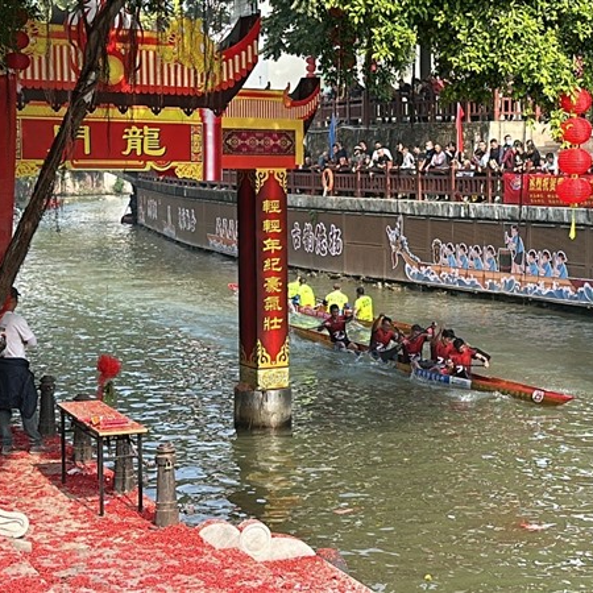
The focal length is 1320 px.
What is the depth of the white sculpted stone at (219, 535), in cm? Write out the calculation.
Edges: (198, 533), (240, 533)
Actual size ≈ 35.8 cm
Apparent size = 240 - 198 = 42 px
Distance = focal length × actual size / apparent size = 1320 × 35.8 / 42 = 1125.1 cm
